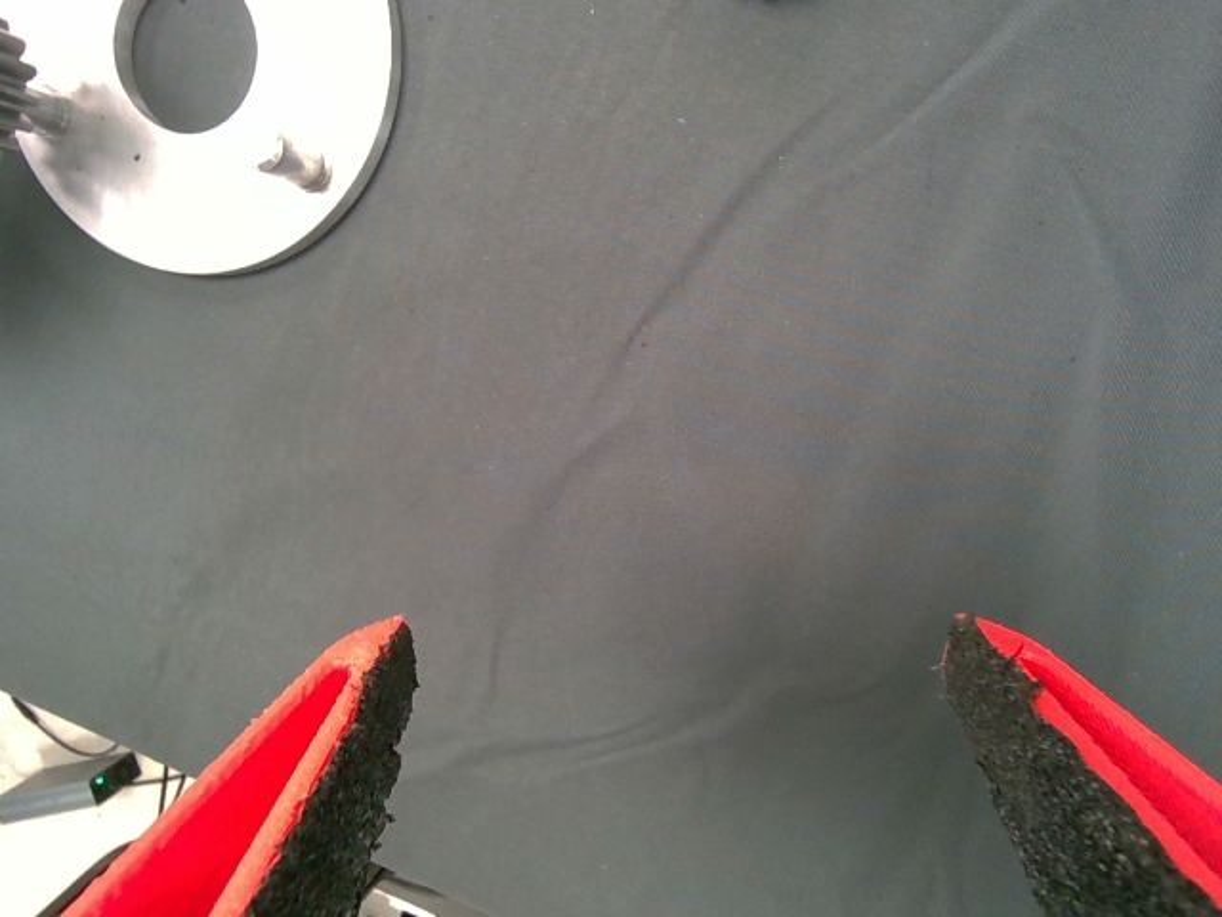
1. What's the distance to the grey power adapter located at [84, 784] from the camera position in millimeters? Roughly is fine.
1259 mm
